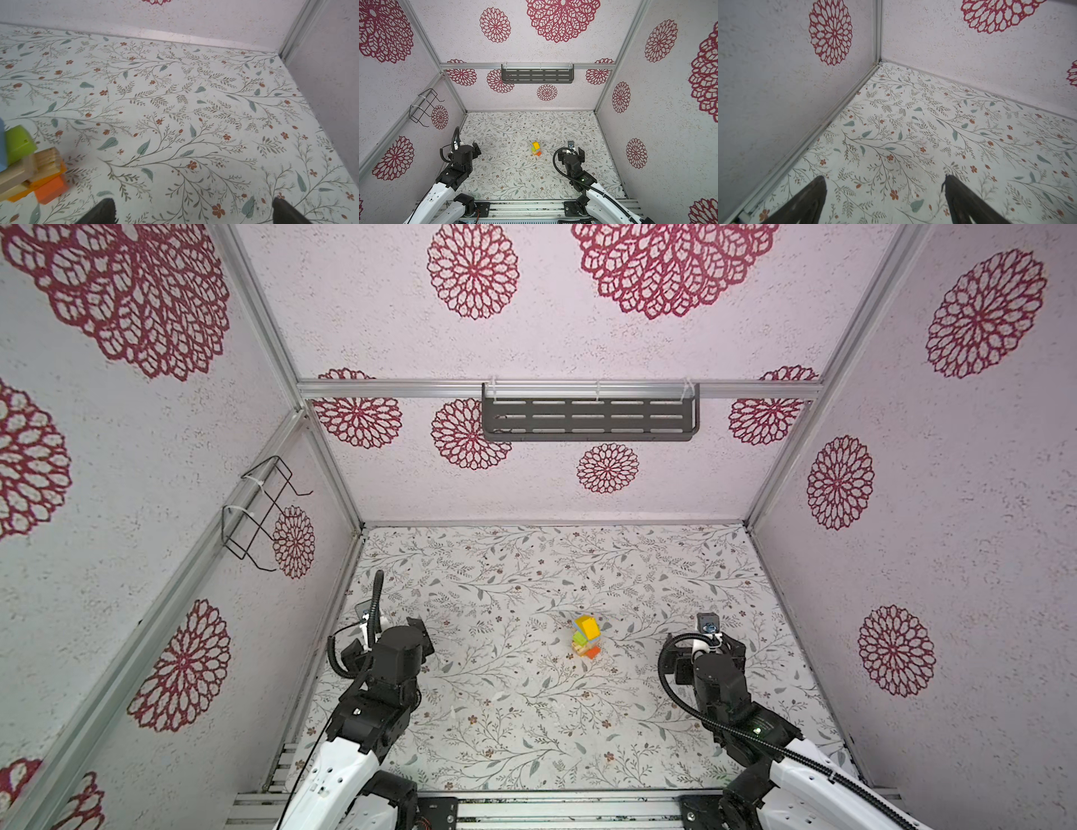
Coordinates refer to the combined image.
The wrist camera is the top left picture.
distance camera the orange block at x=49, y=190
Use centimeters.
approximately 22.2 cm

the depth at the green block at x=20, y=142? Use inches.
approximately 7.2 in

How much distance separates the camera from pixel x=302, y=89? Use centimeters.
approximately 48.6 cm

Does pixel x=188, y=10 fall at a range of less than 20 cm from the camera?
no

